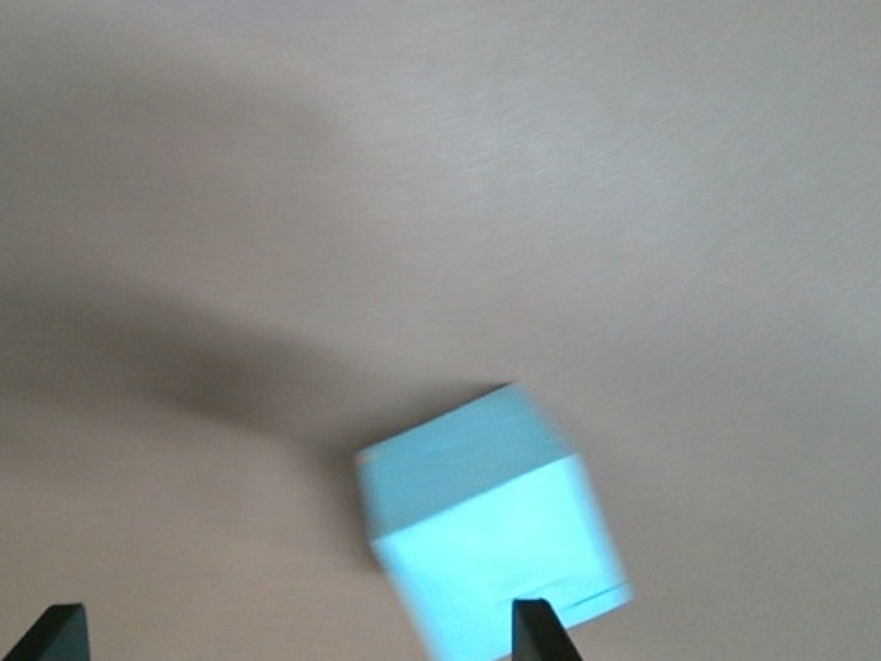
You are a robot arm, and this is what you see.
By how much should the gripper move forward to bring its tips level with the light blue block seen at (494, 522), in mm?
49 mm
